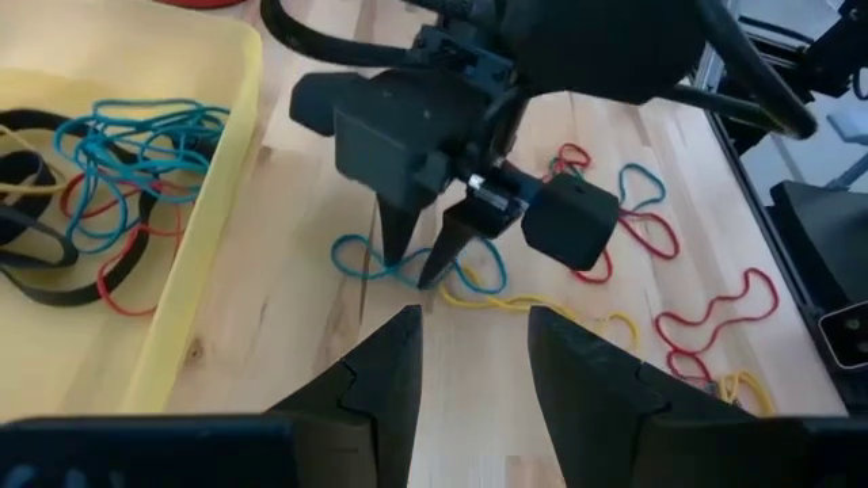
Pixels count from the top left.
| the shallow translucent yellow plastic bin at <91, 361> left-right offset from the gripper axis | Left: 18 centimetres |
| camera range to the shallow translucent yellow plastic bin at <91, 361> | 21 centimetres |
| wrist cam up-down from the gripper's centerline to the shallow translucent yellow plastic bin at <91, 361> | Down: 7 centimetres |
